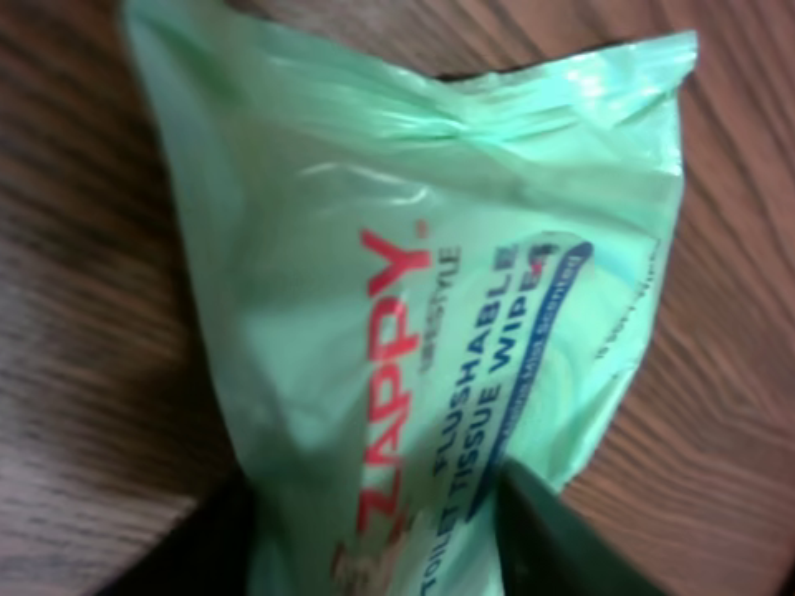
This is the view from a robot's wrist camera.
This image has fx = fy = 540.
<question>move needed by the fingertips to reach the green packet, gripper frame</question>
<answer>Right by 0.007 m; up by 0.051 m; back by 0.003 m</answer>
